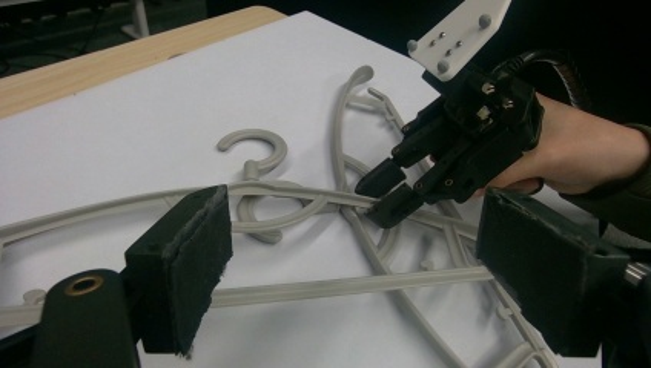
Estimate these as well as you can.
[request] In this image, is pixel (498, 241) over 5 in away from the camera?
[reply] no
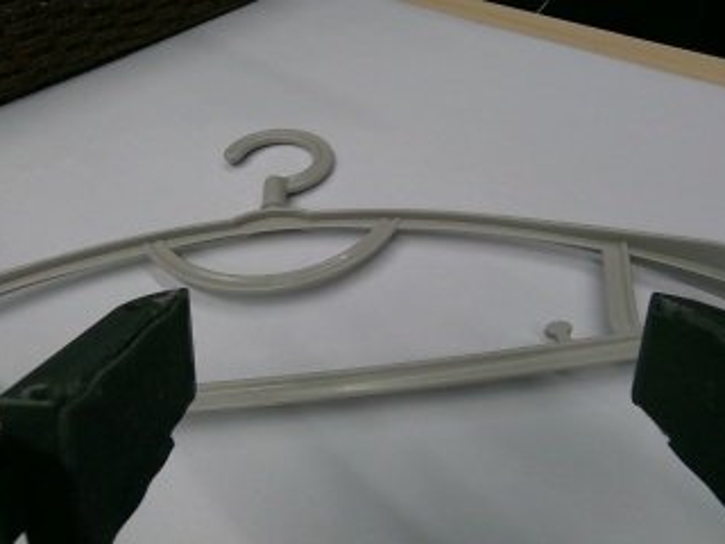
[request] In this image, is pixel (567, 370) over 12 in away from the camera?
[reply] no
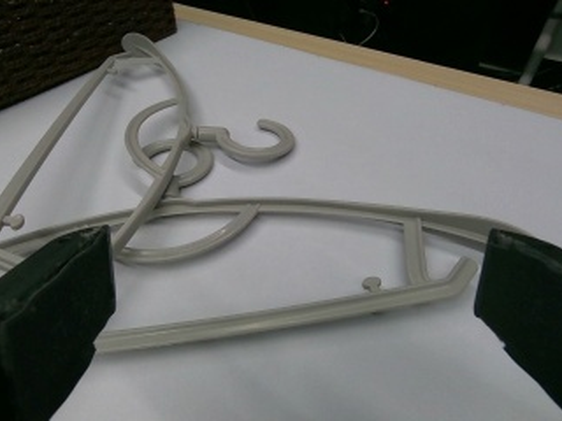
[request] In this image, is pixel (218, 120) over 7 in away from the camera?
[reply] yes
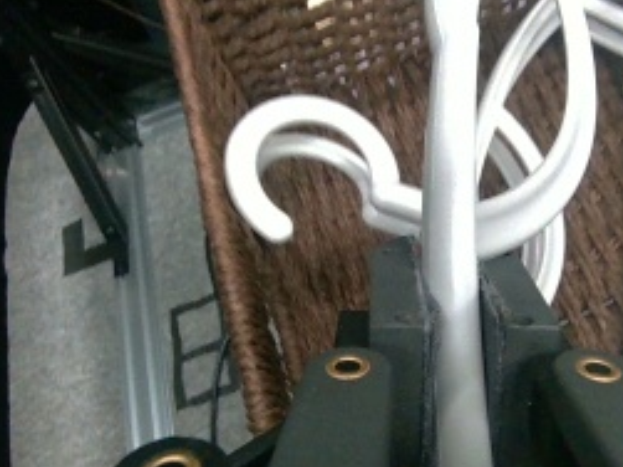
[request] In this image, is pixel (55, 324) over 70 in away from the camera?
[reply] no
